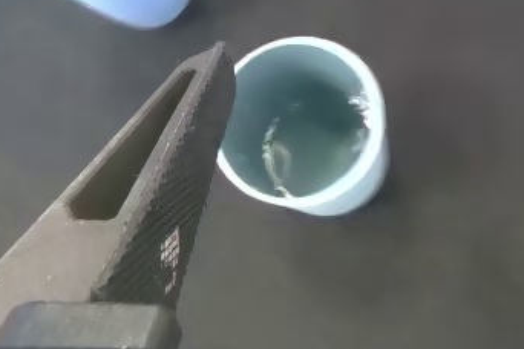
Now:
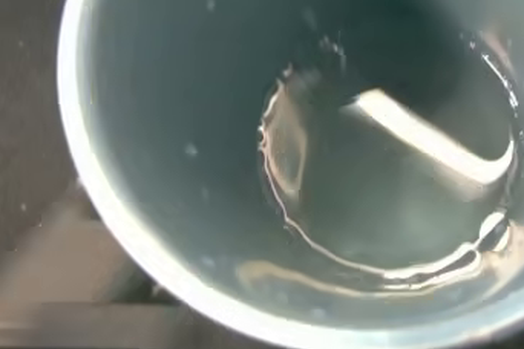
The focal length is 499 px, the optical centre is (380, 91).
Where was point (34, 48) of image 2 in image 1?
[139, 104]
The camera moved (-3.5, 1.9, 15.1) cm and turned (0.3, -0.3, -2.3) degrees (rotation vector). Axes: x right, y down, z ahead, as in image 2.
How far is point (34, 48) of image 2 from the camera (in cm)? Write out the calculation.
In image 1: (139, 104)
Lens distortion: small
Corrected for the turn = (139, 104) rotated by (-0.3, 0.3, 2.3) degrees = (142, 97)
Disparity in x = 142 - 34 = 108 px
Pixels from centre = 142 - 380 = -238 px
Depth = (focal length · move right - pixels from centre · move ahead) / disparity = (499 · (-3.5) - (-238) · 15.1) / 108 = (-1746.5 - (-3593.8)) / 108 = 1847.3 / 108 = 17.1 cm
